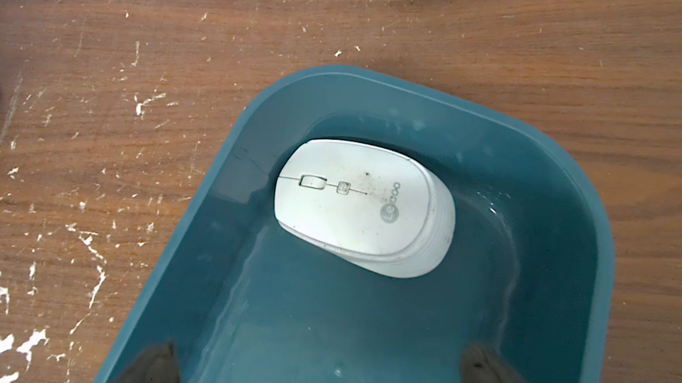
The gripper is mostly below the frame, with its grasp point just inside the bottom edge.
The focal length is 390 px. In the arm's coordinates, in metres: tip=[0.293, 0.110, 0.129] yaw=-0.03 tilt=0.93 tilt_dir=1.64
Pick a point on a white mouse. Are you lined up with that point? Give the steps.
White mouse: pixel (362, 201)
Where the gripper would land if lowered straight down: (343, 362)
Error right in the picture ~ 0.014 m
Error up in the picture ~ 0.067 m
Picture right, in the arm's axes = (cos(yaw), sin(yaw)) = (cos(-0.03), sin(-0.03)) = (1.000, -0.030)
Picture up, in the arm's axes = (-sin(yaw), cos(yaw)) = (0.030, 1.000)
Move = error right * picture right + error up * picture up = 0.014 * (1.000, -0.030) + 0.067 * (0.030, 1.000) = (0.016, 0.067) m
Target = tip + move = (0.293, 0.110) + (0.016, 0.067) = (0.309, 0.177) m
Length of the move = sqrt(0.016**2 + 0.067**2) = 0.069 m
Lined up (within 0.02 m)? 0.069 >= 0.02, so no
